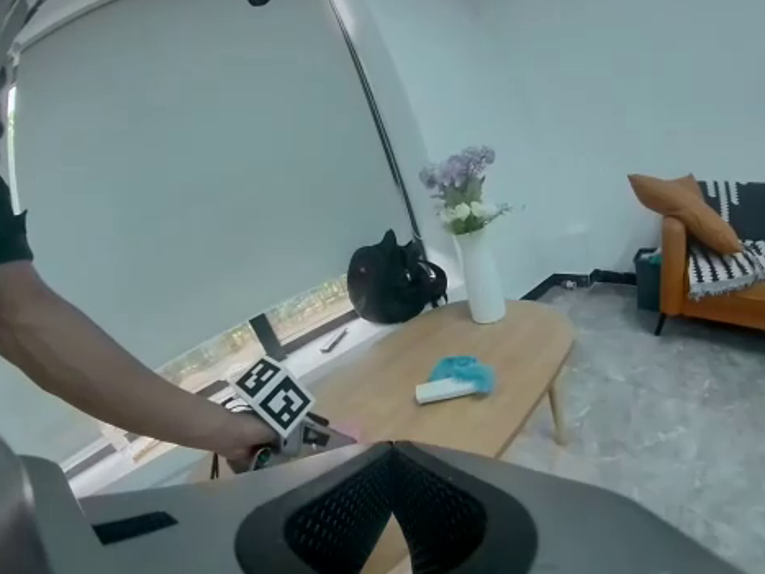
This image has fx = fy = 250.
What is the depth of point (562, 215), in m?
1.496
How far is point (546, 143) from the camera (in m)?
1.317
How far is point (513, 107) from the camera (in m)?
1.240
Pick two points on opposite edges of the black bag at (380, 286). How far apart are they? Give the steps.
Actual size ≈ 36.1 cm
Endpoints: (352, 304), (425, 260)
Size in pixels = √((425 − 352)² + (304 − 260)²) = 85 px
